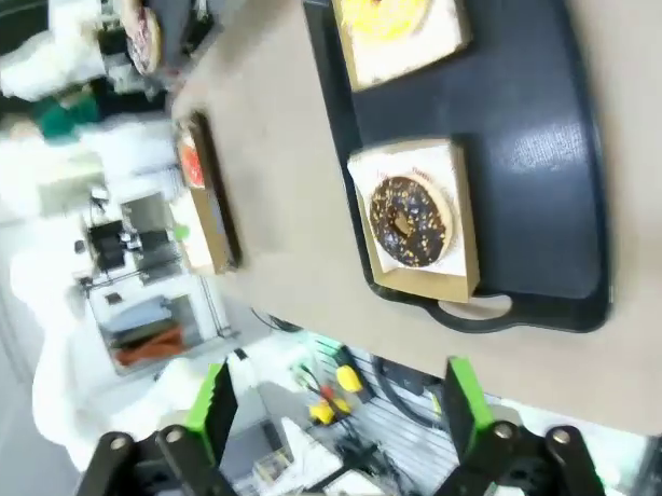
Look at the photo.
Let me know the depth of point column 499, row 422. About 90 millimetres
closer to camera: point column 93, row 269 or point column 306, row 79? Point column 306, row 79
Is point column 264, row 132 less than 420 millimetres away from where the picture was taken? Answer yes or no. No
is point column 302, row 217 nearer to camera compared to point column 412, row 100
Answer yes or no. No
